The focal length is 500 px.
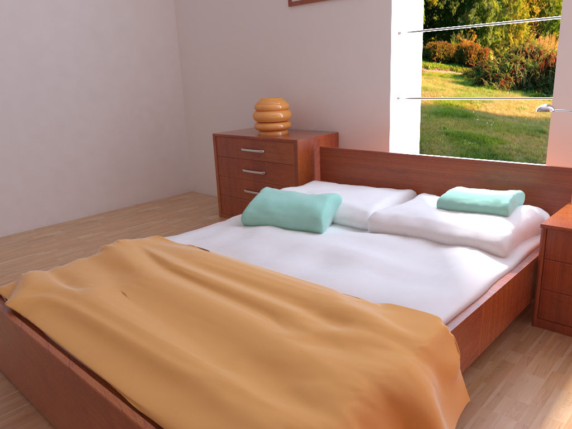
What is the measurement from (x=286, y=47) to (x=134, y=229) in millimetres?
1649

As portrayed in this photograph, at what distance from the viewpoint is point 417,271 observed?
179cm

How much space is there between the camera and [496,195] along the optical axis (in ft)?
6.94

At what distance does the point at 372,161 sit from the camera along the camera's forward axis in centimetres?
285

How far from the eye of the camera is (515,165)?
2.31 meters

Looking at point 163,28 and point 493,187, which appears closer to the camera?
point 493,187

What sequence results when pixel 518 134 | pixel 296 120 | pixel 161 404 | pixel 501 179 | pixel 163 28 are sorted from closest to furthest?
pixel 161 404 → pixel 501 179 → pixel 296 120 → pixel 163 28 → pixel 518 134

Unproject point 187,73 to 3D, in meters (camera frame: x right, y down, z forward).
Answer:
(-0.84, -1.20, 4.23)

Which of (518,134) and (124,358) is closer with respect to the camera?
(124,358)

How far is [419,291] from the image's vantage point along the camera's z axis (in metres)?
1.59

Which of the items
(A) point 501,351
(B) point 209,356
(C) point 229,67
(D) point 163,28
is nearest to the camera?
(B) point 209,356

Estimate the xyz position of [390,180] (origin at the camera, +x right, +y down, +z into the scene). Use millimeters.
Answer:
(591, -191, 2795)

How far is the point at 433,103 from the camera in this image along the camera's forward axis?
4.80 metres

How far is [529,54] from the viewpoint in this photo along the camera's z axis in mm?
4258

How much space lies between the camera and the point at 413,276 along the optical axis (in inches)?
69.0

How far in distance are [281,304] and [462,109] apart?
384cm

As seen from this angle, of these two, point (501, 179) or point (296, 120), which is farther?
point (296, 120)

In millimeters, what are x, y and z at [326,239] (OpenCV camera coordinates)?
(173, 106, 2117)

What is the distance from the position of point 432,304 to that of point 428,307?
25mm

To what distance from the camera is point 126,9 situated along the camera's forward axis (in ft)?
12.6

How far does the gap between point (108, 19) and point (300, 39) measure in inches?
60.7

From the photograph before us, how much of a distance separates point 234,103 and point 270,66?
492 mm

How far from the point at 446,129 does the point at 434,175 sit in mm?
2413
